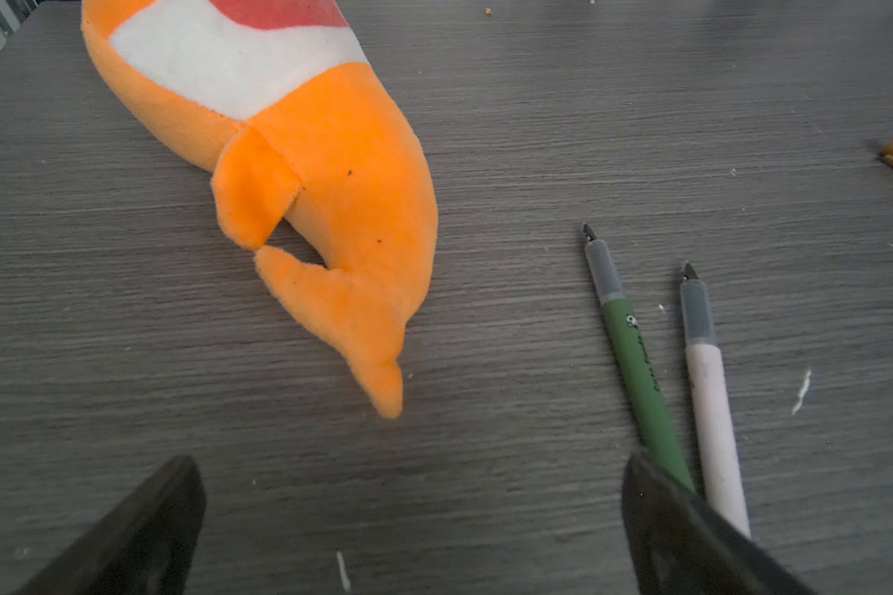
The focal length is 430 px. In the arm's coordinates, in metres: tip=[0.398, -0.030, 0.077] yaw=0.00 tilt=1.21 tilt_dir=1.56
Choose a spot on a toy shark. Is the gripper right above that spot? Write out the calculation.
Toy shark: at (266, 134)
Where the gripper would land: (398, 542)
Gap right in the image: about -0.053 m
Gap up in the image: about 0.119 m
Image right, in the arm's axes = (cos(yaw), sin(yaw)) = (cos(0.00), sin(0.00)) = (1.000, 0.000)
Image up, in the arm's axes = (-sin(yaw), cos(yaw)) = (0.000, 1.000)
Move = gap right * image right + gap up * image up = -0.053 * (1.000, 0.000) + 0.119 * (0.000, 1.000) = (-0.053, 0.119) m
New position = tip + move = (0.398, -0.030) + (-0.053, 0.119) = (0.345, 0.089) m
Distance to move = sqrt((-0.053)^2 + 0.119^2) = 0.130 m
Lined up (within 0.02 m)? 0.130 >= 0.02, so no
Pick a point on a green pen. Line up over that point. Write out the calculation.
Green pen: at (643, 389)
Where the gripper would land: (398, 542)
Gap right in the image: about 0.094 m
Gap up in the image: about 0.044 m
Image right, in the arm's axes = (cos(yaw), sin(yaw)) = (cos(0.00), sin(0.00)) = (1.000, 0.000)
Image up, in the arm's axes = (-sin(yaw), cos(yaw)) = (0.000, 1.000)
Move = gap right * image right + gap up * image up = 0.094 * (1.000, 0.000) + 0.044 * (0.000, 1.000) = (0.094, 0.044) m
New position = tip + move = (0.398, -0.030) + (0.094, 0.044) = (0.492, 0.014) m
Distance to move = sqrt(0.094^2 + 0.044^2) = 0.104 m
Lined up to begin with (within 0.02 m)? 0.104 >= 0.02, so no
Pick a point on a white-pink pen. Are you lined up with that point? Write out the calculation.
White-pink pen: at (714, 422)
Where the gripper would land: (398, 542)
Gap right in the image: about 0.114 m
Gap up in the image: about 0.031 m
Image right, in the arm's axes = (cos(yaw), sin(yaw)) = (cos(0.00), sin(0.00)) = (1.000, 0.000)
Image up, in the arm's axes = (-sin(yaw), cos(yaw)) = (0.000, 1.000)
Move = gap right * image right + gap up * image up = 0.114 * (1.000, 0.000) + 0.031 * (0.000, 1.000) = (0.114, 0.031) m
New position = tip + move = (0.398, -0.030) + (0.114, 0.031) = (0.512, 0.001) m
Distance to move = sqrt(0.114^2 + 0.031^2) = 0.118 m
Lined up (within 0.02 m)? 0.118 >= 0.02, so no
